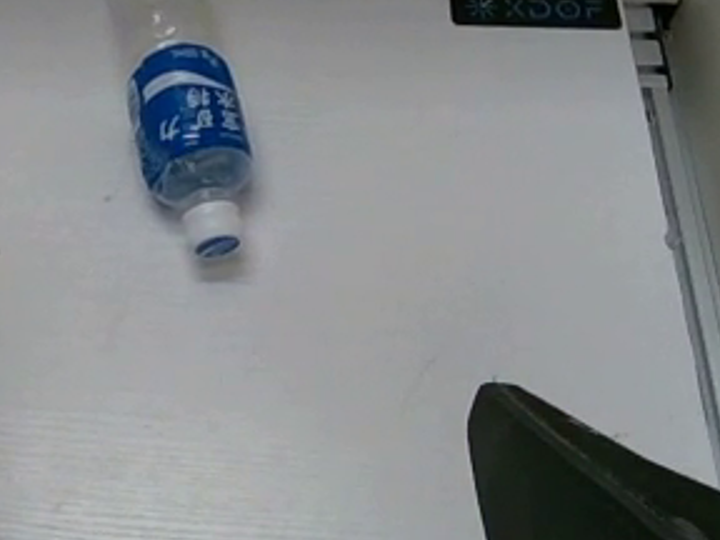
### From where this photo was taken, how far away is the blue bottle at x=186, y=133? In cm, please. Leave out the unit.
52.4

### Of the two, the surface at x=673, y=368 and the surface at x=573, y=53, which is closest to the camera?
surface at x=673, y=368

### What distance separates the surface at x=6, y=458 from the camera? In cm, please. Leave out the unit.
48.2

### please estimate depth for the surface at x=168, y=388
In cm, please. Leave out the unit.
51.2

### How far into the scene is the surface at x=136, y=388, counting from the camera? In cm, please. Leave out the unit.
51.0

### What's the as-the-crow-flies distance from the blue bottle at x=186, y=133 to the surface at x=376, y=466? In cm, please. Leave out the unit.
20.2

### Need depth of the surface at x=376, y=466 from the camera. In cm, please. Leave out the unit.
50.4

